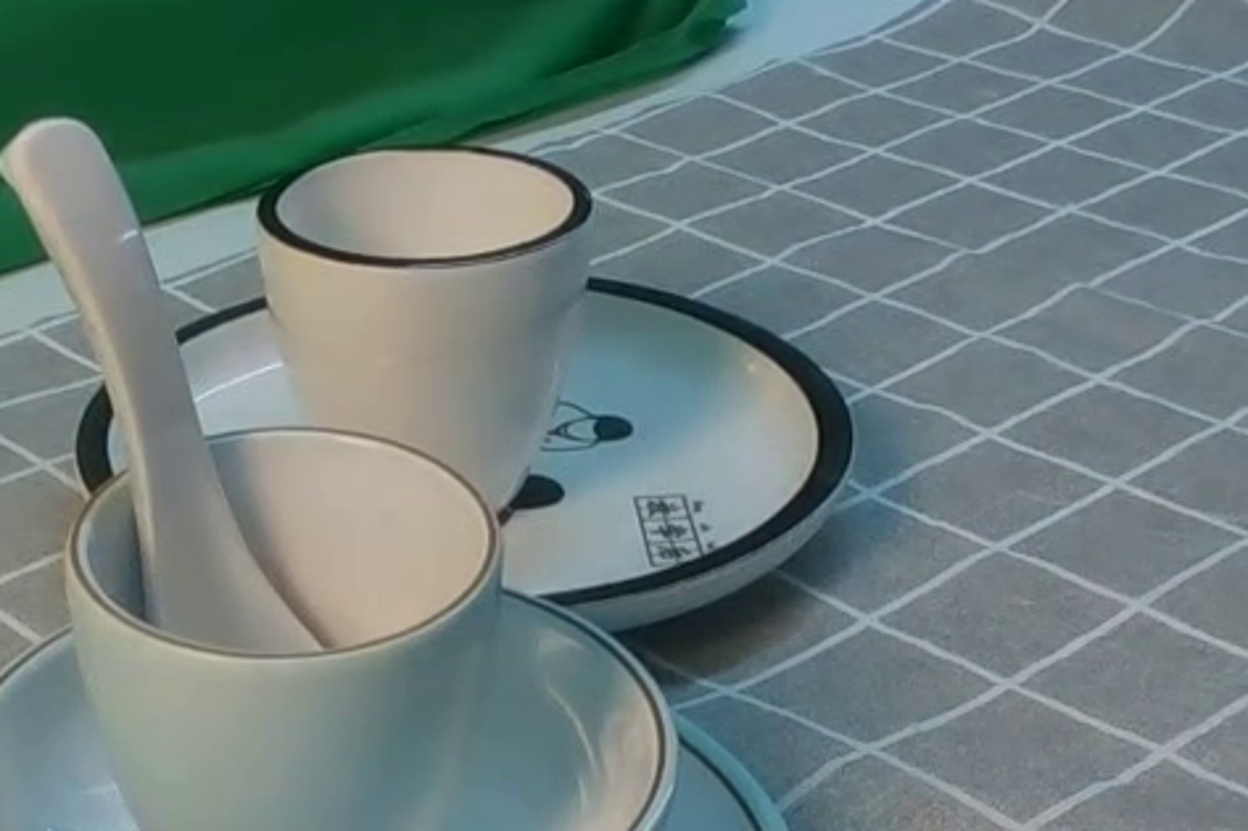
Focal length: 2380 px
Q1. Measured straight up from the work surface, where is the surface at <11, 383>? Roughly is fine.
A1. 0 cm.

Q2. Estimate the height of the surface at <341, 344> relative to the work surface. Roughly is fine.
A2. 6 cm.

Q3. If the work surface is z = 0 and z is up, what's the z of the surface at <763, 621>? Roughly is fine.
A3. 0 cm.

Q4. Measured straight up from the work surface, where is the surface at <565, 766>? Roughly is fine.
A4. 4 cm.

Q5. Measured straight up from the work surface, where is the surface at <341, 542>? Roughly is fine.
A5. 7 cm.

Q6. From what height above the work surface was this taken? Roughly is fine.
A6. 28 cm.

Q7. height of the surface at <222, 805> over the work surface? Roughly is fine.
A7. 5 cm.

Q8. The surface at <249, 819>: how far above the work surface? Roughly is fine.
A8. 5 cm.

